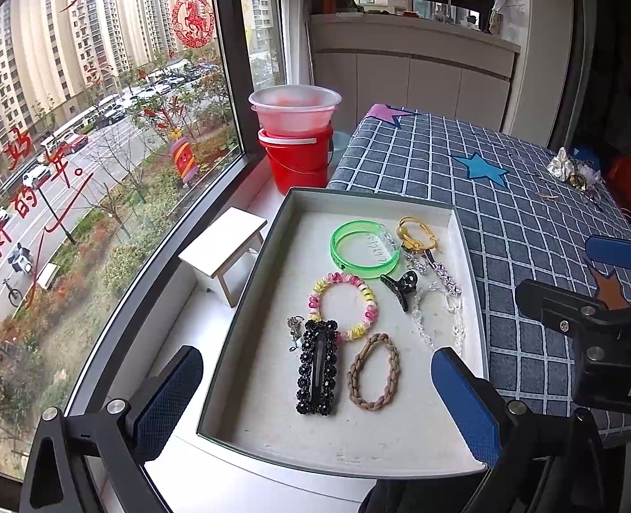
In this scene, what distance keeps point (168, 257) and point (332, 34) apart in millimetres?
1344

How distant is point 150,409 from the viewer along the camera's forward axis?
62 millimetres

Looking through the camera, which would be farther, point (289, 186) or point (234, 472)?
point (289, 186)

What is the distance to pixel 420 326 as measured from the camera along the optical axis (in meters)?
0.231

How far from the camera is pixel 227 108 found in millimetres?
1069

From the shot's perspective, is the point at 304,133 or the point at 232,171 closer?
the point at 304,133

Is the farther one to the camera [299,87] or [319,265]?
[299,87]

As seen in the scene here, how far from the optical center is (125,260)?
71.7cm

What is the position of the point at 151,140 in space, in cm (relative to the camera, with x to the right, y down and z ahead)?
(-52.7, -38.0, 72.0)

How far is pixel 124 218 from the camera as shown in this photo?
686 millimetres

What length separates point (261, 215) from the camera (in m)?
1.247

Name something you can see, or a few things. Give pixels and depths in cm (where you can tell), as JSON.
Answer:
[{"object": "small white stool", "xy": [224, 250], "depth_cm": 83.2}, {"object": "green bangle", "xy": [364, 250]}, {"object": "pink bowl", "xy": [295, 119], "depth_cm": 98.4}, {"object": "clear crystal chain", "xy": [440, 316]}, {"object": "pastel bead bracelet", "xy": [341, 305]}, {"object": "brown braided hair tie", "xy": [373, 372]}]

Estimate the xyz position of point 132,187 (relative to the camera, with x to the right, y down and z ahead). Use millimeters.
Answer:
(-561, -220, 693)

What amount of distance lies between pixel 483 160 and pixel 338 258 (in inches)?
16.40

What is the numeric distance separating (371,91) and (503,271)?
141.1cm

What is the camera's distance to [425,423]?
174 millimetres

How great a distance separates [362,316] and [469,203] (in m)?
0.261

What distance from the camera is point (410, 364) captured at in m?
0.210
